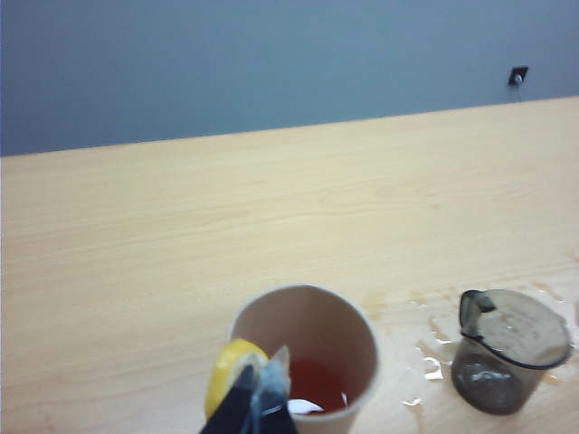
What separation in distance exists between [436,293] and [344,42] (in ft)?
4.392

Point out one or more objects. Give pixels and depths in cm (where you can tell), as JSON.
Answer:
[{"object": "lemon slice", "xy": [232, 372]}, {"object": "paper cup", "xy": [301, 353], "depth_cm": 24.9}]

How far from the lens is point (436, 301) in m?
0.342

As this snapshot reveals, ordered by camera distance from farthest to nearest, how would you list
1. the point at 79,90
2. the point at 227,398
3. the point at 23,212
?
the point at 79,90, the point at 23,212, the point at 227,398

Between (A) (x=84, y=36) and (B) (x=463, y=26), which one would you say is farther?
(B) (x=463, y=26)

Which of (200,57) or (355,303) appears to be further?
(200,57)

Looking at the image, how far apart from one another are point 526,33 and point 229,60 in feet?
4.458

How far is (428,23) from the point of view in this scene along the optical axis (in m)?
1.619

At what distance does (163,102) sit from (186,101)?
0.248ft

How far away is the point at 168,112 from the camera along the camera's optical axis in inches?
54.48

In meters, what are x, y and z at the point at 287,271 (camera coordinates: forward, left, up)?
(0.365, 0.009, -0.048)

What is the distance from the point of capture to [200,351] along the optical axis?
298 mm

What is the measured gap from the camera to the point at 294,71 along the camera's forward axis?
1465mm

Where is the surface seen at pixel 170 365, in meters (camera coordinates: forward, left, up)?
(0.288, 0.089, -0.103)

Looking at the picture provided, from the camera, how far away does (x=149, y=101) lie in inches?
52.79

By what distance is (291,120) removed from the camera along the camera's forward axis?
156.8 centimetres

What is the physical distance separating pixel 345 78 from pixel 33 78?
1028 millimetres

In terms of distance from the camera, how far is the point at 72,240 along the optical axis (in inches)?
15.37
